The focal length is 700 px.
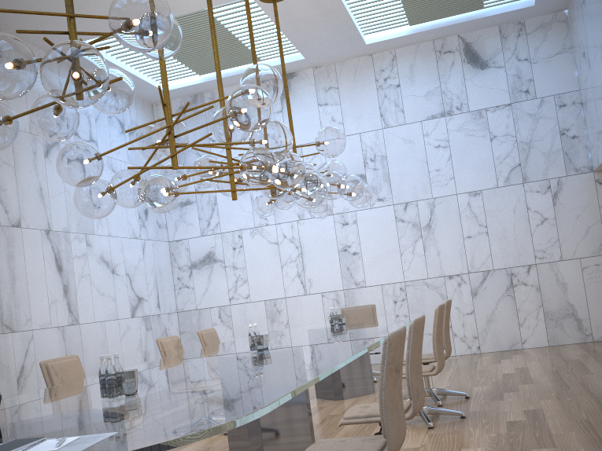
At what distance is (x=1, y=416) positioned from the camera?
3.24 metres

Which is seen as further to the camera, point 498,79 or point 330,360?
point 498,79

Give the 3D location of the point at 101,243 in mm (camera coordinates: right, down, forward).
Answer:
(-2908, 271, 10135)

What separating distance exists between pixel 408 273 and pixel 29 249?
5.71 m

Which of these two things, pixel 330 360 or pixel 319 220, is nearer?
pixel 330 360

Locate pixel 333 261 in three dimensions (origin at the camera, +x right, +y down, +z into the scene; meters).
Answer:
(0.53, 0.59, 11.46)

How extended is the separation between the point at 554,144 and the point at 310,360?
25.8ft

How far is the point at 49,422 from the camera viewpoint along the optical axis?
9.14 feet

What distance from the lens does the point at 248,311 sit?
38.7 feet

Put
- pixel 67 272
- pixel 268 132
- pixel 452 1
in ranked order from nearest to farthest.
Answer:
pixel 268 132 < pixel 67 272 < pixel 452 1

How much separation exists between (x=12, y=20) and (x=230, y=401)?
289 inches

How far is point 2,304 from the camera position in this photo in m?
7.87

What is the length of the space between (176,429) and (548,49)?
10.1 metres

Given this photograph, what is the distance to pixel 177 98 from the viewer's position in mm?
12408

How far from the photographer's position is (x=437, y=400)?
6.69 meters

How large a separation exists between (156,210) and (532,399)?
3.83 metres

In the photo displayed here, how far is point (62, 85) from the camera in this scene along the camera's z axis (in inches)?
112

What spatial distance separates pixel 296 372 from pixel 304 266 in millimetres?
8091

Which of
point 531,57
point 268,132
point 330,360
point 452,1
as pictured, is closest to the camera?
point 330,360

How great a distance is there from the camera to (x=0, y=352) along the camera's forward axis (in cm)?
769

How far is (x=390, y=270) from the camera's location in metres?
11.2

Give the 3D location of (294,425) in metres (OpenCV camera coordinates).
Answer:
(-0.05, 1.54, 5.30)

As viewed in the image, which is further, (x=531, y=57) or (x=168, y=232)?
(x=168, y=232)
